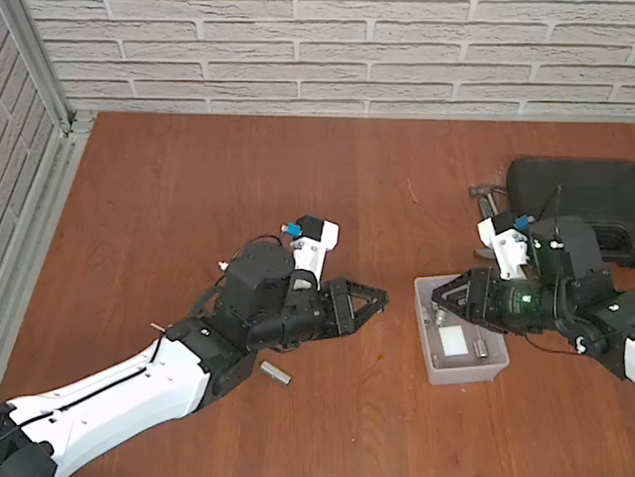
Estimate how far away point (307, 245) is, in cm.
75.5
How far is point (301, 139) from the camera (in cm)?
121.0
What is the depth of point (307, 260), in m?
0.753
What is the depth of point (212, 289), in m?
0.663
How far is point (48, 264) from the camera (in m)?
1.025
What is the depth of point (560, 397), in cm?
89.0
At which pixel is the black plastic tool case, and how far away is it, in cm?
(542, 192), 106.7 cm
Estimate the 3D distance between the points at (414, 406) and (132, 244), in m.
0.527
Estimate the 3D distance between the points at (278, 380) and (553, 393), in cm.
39.1
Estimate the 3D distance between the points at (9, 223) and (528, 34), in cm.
97.0
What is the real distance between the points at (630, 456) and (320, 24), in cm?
81.5
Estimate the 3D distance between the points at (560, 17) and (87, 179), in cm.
89.3
